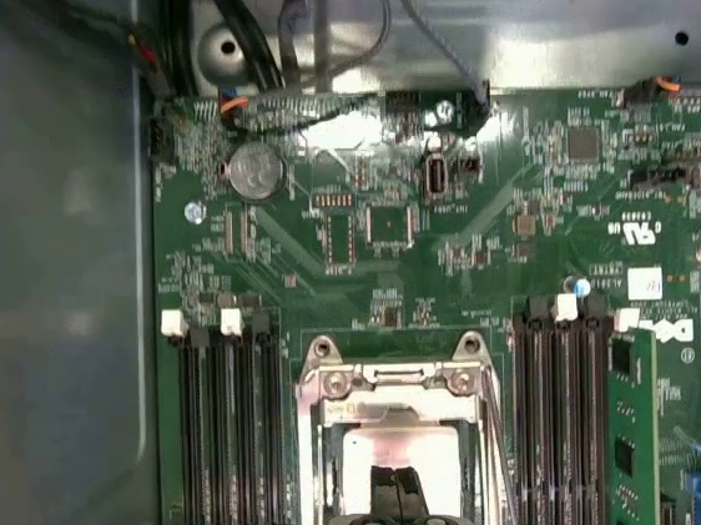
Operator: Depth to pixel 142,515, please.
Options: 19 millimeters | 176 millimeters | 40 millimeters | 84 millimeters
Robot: 176 millimeters
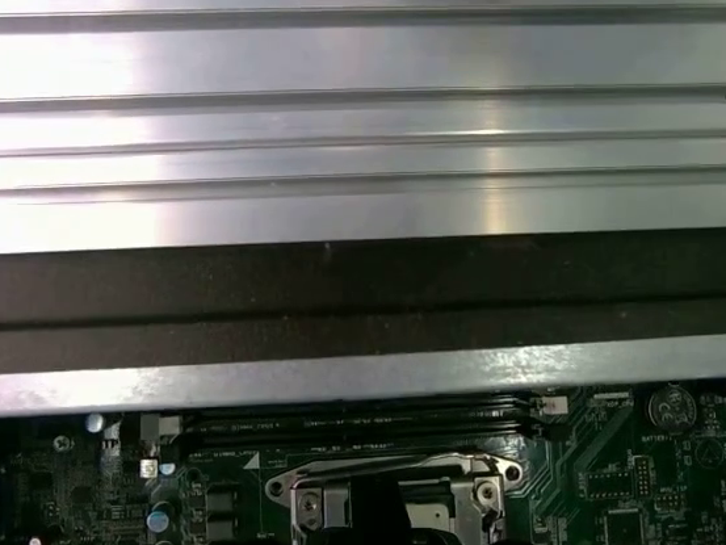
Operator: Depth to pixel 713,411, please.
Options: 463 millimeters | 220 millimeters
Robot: 220 millimeters
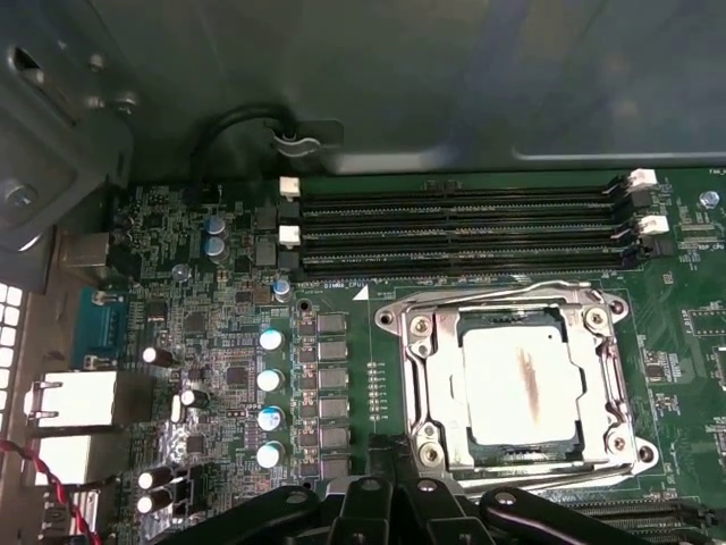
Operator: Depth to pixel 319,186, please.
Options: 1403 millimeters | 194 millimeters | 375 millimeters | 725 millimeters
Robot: 194 millimeters
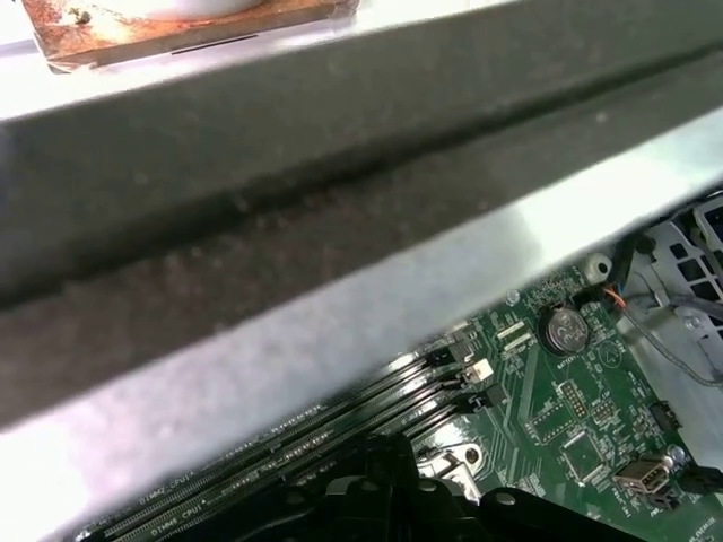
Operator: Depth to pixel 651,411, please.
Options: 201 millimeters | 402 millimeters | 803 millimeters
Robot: 201 millimeters
